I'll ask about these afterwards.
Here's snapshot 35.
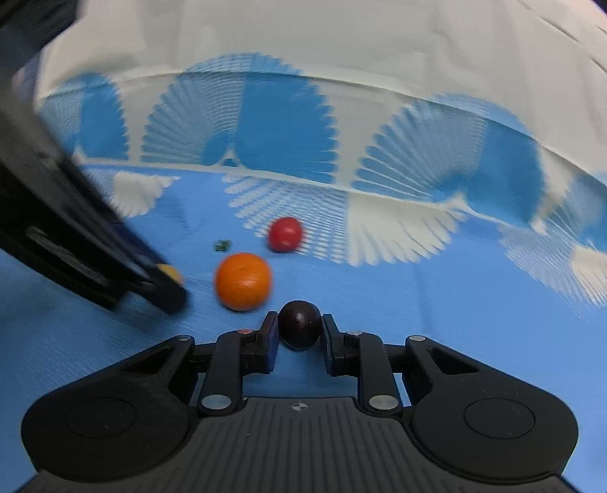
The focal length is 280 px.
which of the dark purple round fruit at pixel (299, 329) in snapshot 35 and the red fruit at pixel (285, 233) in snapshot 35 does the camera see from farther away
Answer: The red fruit.
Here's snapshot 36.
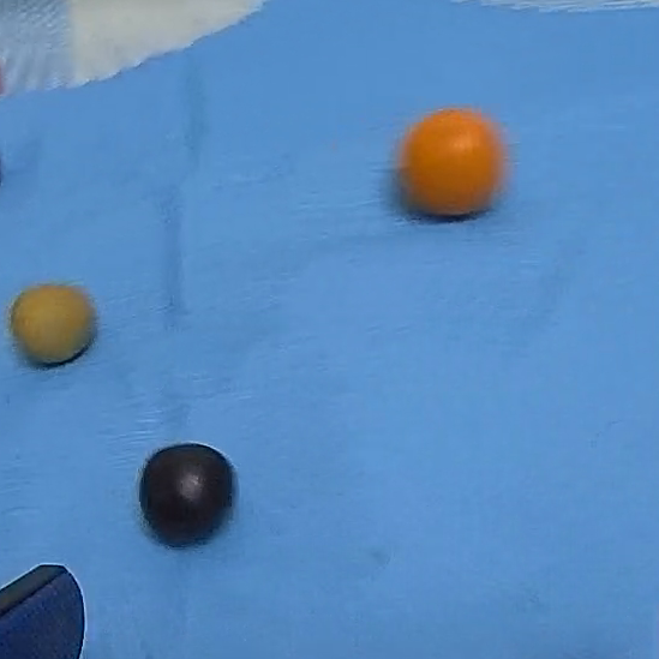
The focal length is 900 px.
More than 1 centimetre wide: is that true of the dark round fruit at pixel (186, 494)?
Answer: Yes.
